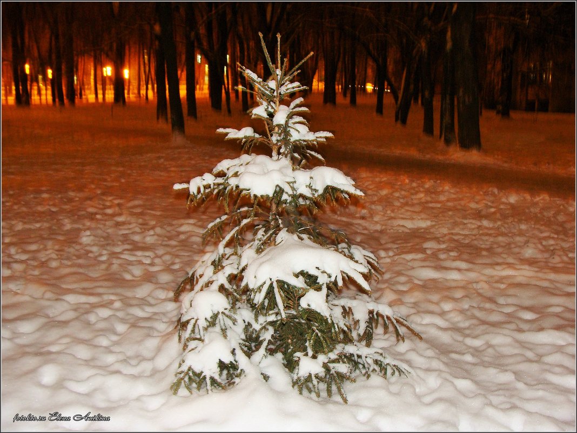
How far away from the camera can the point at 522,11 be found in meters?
15.9

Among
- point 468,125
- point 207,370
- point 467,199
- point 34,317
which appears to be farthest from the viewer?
point 468,125

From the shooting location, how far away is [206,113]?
90.2ft

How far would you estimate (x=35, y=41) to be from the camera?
1398 inches

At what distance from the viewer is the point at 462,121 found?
44.4 feet

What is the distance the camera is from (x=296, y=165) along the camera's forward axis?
11.7ft

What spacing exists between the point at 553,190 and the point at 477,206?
205 cm

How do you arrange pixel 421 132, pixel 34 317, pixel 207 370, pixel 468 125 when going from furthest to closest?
pixel 421 132 → pixel 468 125 → pixel 34 317 → pixel 207 370

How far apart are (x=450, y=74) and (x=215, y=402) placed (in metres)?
14.5

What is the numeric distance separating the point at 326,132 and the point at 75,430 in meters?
2.50

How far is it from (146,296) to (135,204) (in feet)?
11.5

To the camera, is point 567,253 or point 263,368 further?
point 567,253

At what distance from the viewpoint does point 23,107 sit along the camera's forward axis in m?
33.0

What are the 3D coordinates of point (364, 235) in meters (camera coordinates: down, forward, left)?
(0.28, 6.93, -1.11)

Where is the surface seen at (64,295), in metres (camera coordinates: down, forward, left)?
(0.77, 4.69, 2.21)

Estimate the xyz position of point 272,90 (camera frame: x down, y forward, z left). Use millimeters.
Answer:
(-909, 3445, 119)

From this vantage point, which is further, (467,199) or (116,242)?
(467,199)

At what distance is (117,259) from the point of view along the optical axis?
5727 millimetres

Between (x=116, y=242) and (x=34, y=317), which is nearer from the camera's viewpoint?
(x=34, y=317)

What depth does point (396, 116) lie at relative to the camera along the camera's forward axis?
74.6ft

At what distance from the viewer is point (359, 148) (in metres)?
15.1

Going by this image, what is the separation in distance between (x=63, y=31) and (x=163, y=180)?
26.0m

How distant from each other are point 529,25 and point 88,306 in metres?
16.6
